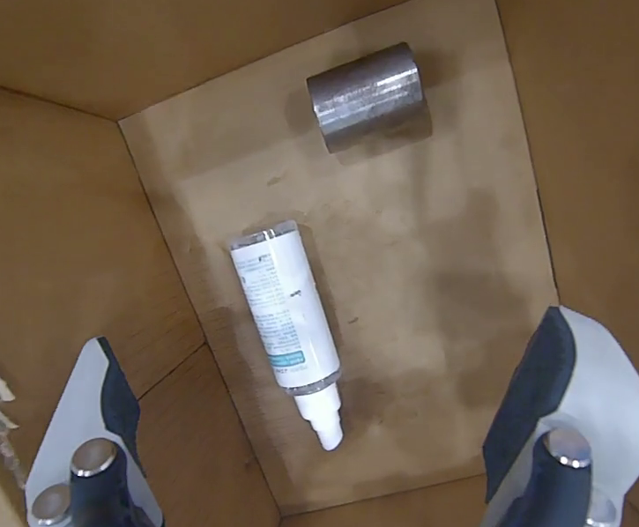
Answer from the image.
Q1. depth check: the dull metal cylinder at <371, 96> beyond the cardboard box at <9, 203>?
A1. yes

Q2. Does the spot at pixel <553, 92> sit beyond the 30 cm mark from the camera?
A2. no

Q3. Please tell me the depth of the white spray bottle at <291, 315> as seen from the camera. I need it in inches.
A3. around 9 in

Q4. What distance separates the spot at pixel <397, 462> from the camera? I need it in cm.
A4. around 28 cm

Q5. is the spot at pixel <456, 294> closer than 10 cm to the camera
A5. no

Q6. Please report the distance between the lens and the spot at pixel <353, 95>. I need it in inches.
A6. around 8 in

